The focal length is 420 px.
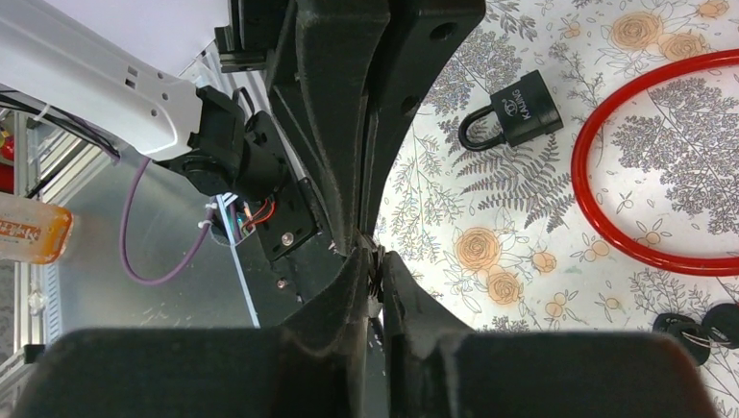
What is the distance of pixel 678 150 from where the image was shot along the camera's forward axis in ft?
1.038

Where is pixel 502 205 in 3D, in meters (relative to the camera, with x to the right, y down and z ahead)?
(0.119, -0.004, 0.370)

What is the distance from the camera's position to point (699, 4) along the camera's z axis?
339 millimetres

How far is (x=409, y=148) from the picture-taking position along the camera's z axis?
433mm

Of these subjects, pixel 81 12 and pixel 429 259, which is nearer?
pixel 429 259

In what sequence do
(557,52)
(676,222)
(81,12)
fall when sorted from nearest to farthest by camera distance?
(676,222)
(557,52)
(81,12)

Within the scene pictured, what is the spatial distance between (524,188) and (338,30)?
0.303 m

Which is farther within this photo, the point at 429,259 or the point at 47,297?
the point at 47,297

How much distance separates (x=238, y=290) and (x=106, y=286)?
0.262m

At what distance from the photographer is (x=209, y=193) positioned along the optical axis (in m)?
0.436

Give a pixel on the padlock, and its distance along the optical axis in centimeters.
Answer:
(510, 116), 36.2 centimeters

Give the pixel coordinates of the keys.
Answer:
[731,325]

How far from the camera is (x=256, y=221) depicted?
1.611 ft

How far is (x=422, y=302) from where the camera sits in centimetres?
9.5

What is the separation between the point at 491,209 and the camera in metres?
0.373

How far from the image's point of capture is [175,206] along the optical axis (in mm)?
584

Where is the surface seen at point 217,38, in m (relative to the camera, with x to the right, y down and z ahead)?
(-0.061, -0.069, 0.168)

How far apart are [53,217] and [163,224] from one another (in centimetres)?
23.0

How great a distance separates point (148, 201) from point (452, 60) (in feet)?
1.561
